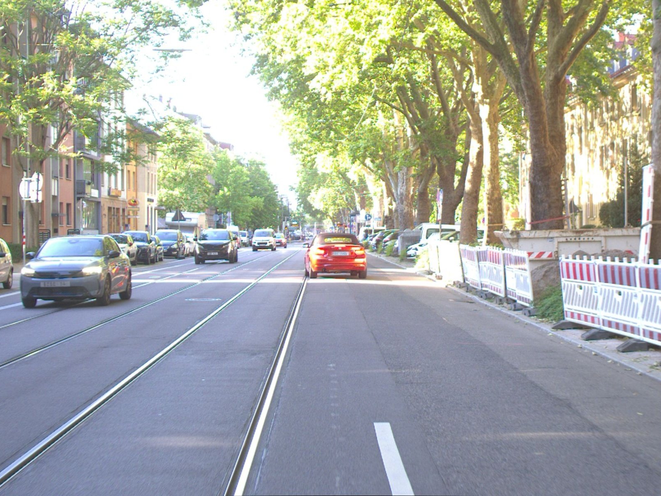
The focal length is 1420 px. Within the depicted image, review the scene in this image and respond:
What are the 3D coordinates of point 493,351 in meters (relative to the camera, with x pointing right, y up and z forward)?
(2.09, -1.32, 18.09)

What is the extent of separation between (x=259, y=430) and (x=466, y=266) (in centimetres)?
2877

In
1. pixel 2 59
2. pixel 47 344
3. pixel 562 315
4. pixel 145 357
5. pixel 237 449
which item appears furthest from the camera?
pixel 2 59

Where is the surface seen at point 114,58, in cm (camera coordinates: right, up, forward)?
(-1014, 885, 6648)

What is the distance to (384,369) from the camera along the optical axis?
15.4 m

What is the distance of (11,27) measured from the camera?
6246 centimetres

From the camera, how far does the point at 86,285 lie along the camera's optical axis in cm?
2775

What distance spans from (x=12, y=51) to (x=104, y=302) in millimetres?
36928

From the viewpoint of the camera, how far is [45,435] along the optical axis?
10.3 m

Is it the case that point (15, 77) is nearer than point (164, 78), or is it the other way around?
point (15, 77)

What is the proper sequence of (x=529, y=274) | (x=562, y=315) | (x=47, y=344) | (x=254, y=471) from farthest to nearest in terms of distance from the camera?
1. (x=529, y=274)
2. (x=562, y=315)
3. (x=47, y=344)
4. (x=254, y=471)

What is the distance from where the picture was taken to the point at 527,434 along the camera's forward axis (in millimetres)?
10830

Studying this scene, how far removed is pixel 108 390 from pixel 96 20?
153 ft

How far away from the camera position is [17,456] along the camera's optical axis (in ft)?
31.5

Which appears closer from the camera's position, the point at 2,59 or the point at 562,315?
the point at 562,315

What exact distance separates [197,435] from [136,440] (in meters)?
0.48

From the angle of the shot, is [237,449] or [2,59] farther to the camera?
[2,59]

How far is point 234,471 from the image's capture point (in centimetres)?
900

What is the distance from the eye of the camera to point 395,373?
15.2m

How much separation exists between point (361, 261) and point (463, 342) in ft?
77.9

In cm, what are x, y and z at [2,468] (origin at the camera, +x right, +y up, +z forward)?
(-211, -140, 912)

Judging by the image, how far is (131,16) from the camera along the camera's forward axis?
2337 inches

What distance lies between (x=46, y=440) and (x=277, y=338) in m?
9.64
